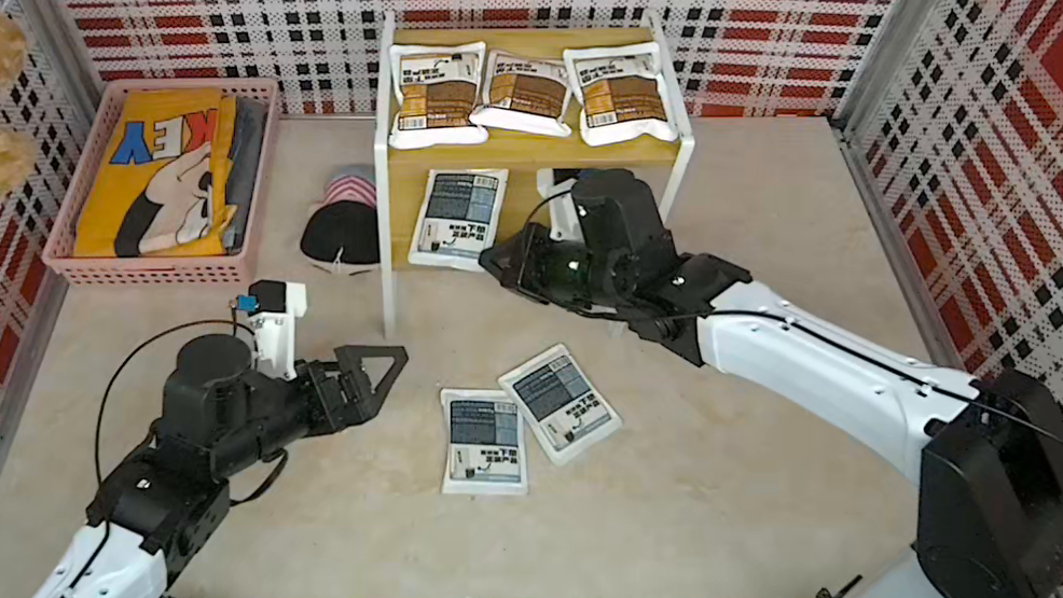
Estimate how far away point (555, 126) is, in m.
0.744
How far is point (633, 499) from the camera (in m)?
0.873
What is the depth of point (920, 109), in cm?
111.8
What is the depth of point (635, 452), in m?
0.906
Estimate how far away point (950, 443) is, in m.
0.447
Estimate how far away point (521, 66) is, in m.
0.790
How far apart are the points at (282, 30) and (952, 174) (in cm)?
94.8
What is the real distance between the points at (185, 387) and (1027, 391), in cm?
54.7
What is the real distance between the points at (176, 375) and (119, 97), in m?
0.701
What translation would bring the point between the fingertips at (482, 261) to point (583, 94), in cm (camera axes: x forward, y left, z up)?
-6.9, -9.6, 16.9
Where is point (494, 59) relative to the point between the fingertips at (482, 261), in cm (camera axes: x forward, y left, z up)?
-3.4, -1.1, 20.9
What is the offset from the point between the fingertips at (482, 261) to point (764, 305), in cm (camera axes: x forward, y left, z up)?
-25.6, -19.8, -1.2
